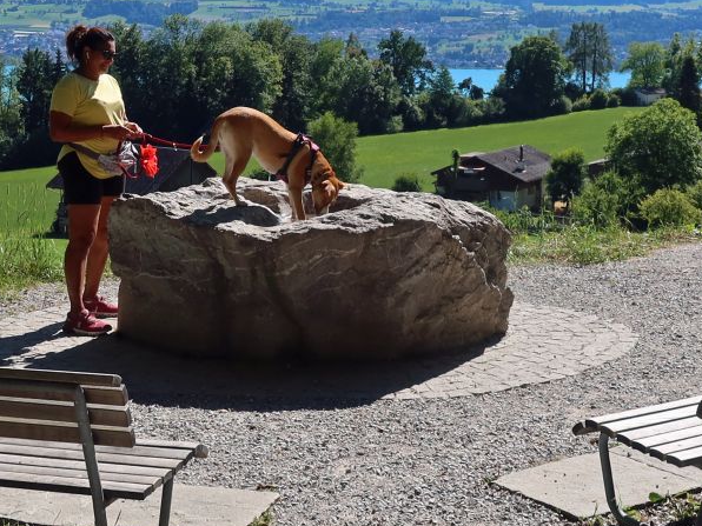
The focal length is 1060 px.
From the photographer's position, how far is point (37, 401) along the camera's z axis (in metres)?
3.88

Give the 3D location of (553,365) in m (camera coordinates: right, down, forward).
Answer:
(1.45, 0.73, 7.66)

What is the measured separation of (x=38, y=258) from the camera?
36.4 feet

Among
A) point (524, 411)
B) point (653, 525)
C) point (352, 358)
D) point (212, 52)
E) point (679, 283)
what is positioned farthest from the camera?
point (212, 52)

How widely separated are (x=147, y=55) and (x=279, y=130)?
6085cm

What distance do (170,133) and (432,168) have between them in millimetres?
17613

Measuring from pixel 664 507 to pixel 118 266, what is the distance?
469cm

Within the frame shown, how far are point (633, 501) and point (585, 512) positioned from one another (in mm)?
249

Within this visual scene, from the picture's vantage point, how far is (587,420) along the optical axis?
472cm

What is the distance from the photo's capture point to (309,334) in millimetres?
7624

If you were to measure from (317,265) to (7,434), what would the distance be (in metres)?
3.76

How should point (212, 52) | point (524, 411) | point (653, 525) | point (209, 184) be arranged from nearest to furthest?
point (653, 525)
point (524, 411)
point (209, 184)
point (212, 52)

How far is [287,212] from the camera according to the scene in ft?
30.8

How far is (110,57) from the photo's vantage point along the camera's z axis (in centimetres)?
796

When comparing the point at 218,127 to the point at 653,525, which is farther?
the point at 218,127

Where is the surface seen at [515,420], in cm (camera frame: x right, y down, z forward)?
(97, 93, 631)

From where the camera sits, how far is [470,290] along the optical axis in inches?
319

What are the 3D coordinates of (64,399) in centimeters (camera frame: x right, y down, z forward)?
(-102, 49, 379)

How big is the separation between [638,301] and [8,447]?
6935mm

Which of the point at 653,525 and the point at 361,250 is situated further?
the point at 361,250

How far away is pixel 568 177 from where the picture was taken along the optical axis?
6940cm

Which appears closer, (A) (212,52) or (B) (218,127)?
(B) (218,127)

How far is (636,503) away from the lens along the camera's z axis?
4840 mm
